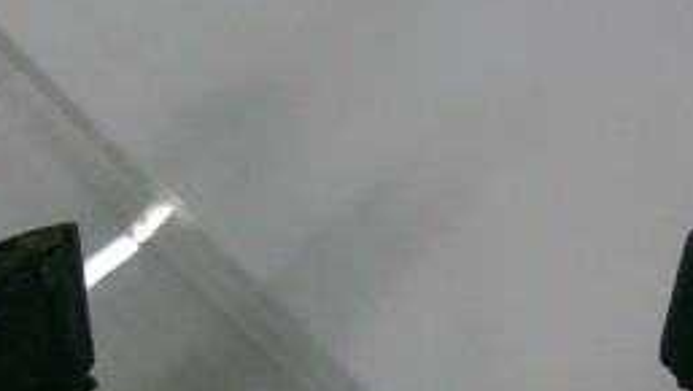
Prompt: Tell me the distance from the camera to point 268,25.
1) 21.5 inches
2) 41.4 inches
3) 5.8 inches
4) 11.1 inches
Response: 4

Prompt: Tell me the distance from the camera to point 661,57.
1) 8.3 inches
2) 17.9 inches
3) 12.2 inches
4) 5.7 inches
Response: 3

Prompt: Tell me the distance from the camera to point 57,28.
1) 10.5 inches
2) 47.7 inches
3) 22.4 inches
Response: 1

